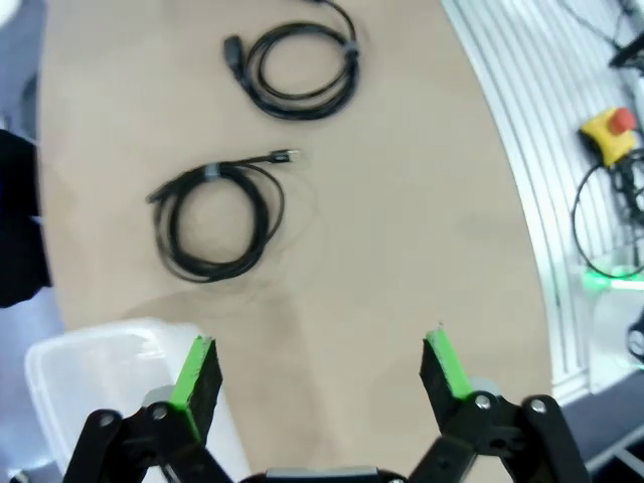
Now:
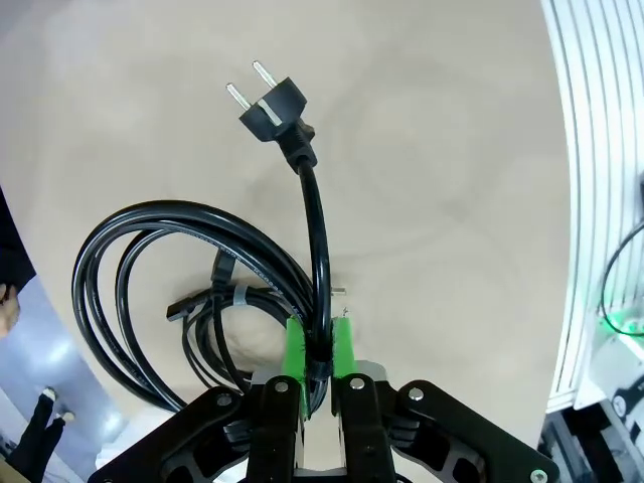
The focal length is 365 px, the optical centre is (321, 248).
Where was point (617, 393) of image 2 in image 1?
[630, 330]
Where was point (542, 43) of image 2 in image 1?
out of view
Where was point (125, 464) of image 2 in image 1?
on the gripper
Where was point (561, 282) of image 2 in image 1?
[499, 152]
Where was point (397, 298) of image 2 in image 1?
[348, 166]
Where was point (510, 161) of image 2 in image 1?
[418, 57]
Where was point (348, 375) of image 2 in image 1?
on the gripper
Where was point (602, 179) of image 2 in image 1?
[536, 129]
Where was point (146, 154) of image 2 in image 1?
[162, 76]
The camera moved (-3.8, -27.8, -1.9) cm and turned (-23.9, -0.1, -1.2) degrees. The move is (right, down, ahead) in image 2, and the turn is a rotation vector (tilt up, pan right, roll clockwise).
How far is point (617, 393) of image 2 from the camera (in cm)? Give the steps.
In image 1: (630, 330)
Lens distortion: too large to triangulate
Estimated depth ≈ 43.0 cm
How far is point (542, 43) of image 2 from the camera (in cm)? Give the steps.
In image 1: out of view, so can't triangulate
Estimated depth ≈ 22.6 cm
